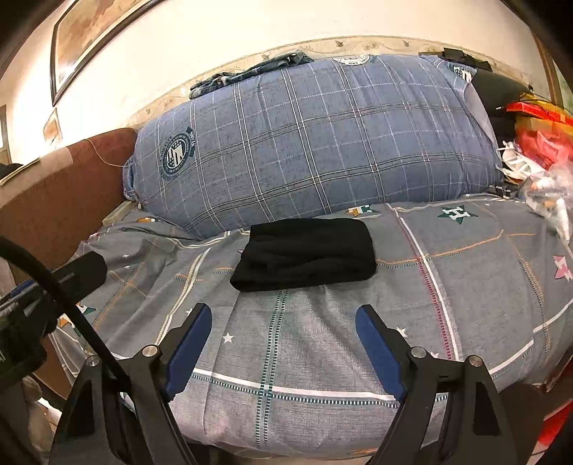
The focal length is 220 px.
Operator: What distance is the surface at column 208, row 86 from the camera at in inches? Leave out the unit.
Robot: 22.2
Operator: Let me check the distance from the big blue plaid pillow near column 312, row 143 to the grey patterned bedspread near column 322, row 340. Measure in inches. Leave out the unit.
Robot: 19.1
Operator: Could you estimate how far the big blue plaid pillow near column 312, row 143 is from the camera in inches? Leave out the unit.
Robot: 21.3
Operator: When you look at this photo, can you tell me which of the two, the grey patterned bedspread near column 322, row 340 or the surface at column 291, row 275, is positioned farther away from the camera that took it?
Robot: surface at column 291, row 275
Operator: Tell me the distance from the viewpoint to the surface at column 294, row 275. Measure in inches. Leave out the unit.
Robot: 12.5
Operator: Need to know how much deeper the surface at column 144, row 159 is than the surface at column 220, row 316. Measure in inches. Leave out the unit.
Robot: 11.5
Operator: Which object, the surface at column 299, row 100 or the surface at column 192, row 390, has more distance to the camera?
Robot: surface at column 299, row 100
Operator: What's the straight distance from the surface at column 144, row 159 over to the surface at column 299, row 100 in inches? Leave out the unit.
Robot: 22.3
